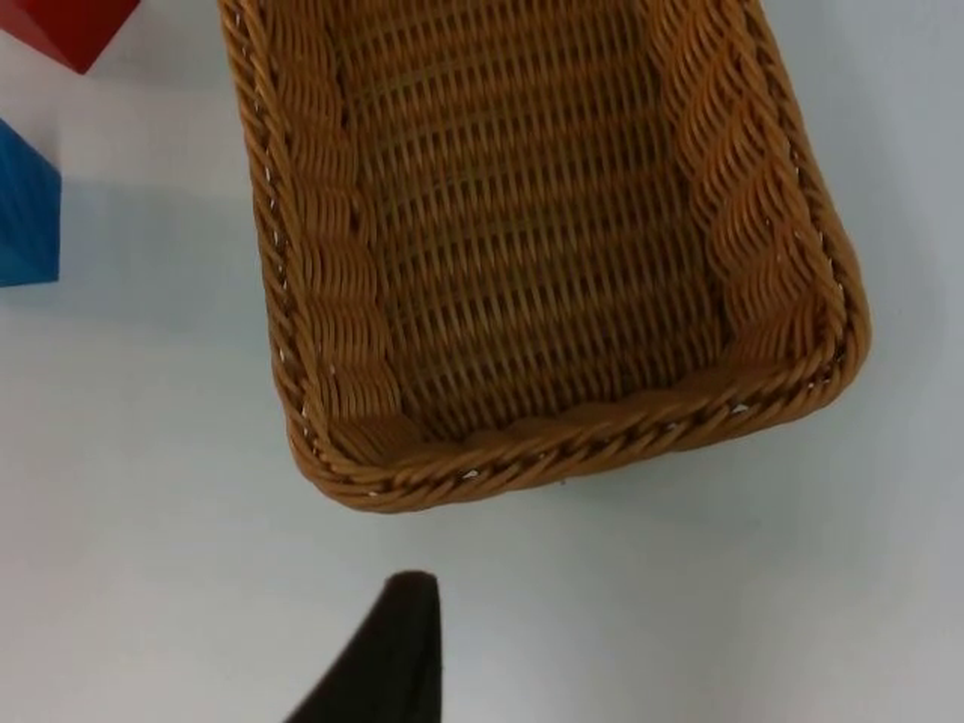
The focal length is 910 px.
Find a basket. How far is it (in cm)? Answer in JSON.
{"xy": [573, 443], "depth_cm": 28.9}
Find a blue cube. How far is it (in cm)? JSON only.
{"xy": [23, 211], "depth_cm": 36.0}
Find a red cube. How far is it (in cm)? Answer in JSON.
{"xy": [68, 23], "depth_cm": 38.1}
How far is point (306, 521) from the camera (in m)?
0.35
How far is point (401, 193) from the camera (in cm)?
37.1
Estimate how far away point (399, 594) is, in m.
0.11
